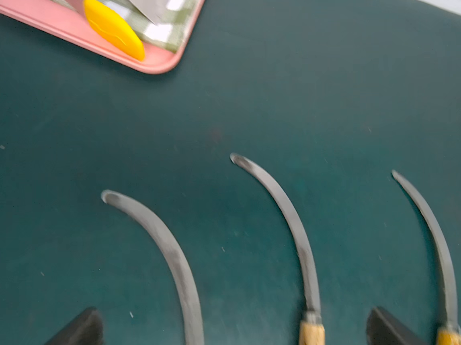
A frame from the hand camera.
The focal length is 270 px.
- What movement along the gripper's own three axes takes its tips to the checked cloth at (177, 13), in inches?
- 2.5 inches left, then 4.1 inches up, then 11.3 inches forward.
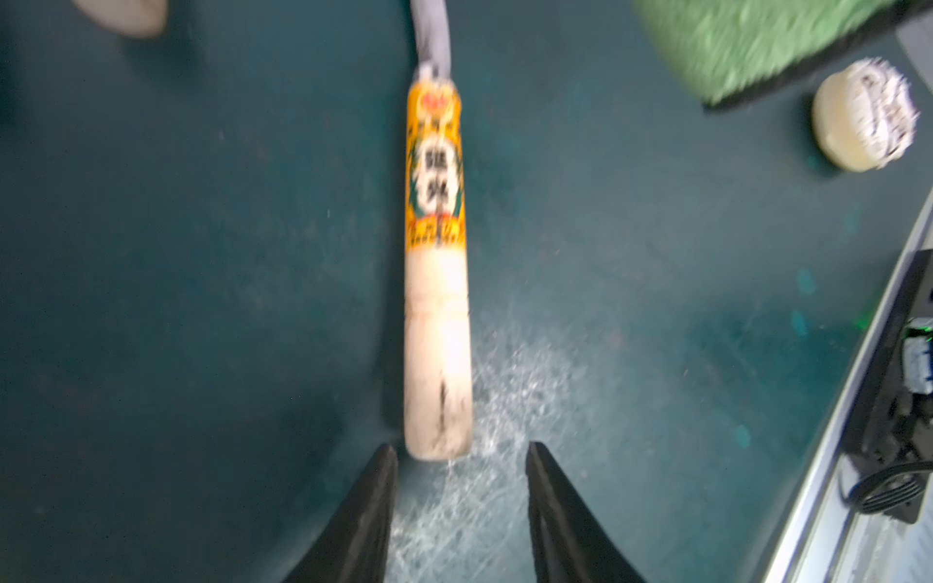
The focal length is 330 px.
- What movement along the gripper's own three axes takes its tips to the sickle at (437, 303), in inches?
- 0.3 inches left, then 1.3 inches up, then 1.2 inches forward.
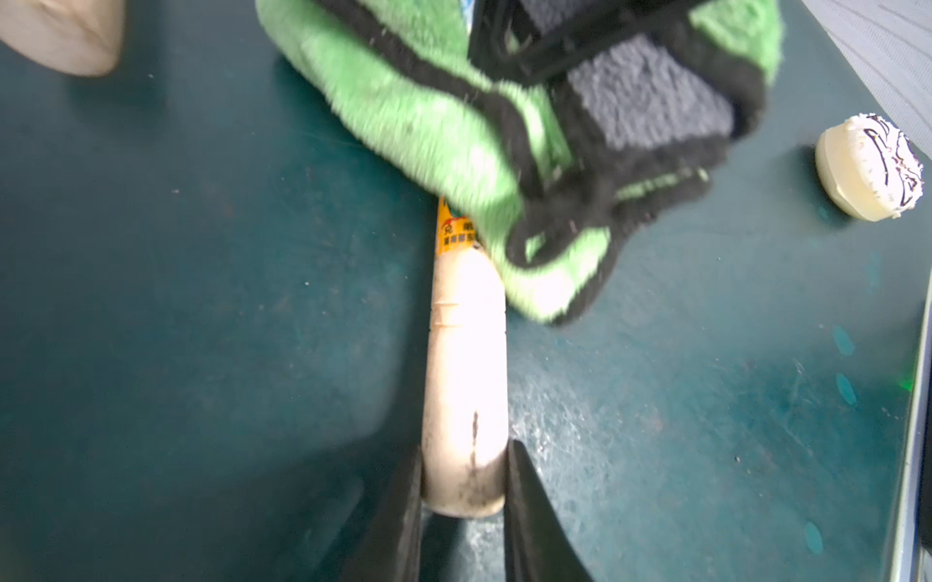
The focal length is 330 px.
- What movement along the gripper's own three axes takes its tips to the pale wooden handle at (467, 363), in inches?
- 0.1 inches right, then 1.2 inches up, then 0.2 inches forward.
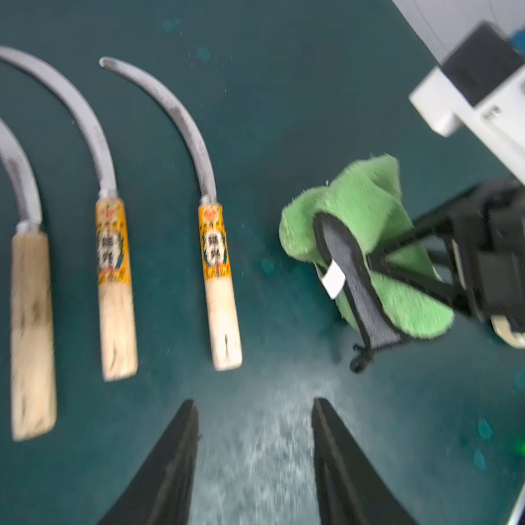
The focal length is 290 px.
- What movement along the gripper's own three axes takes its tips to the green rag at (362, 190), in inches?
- 2.9 inches right, then 1.3 inches up, then 5.5 inches forward.
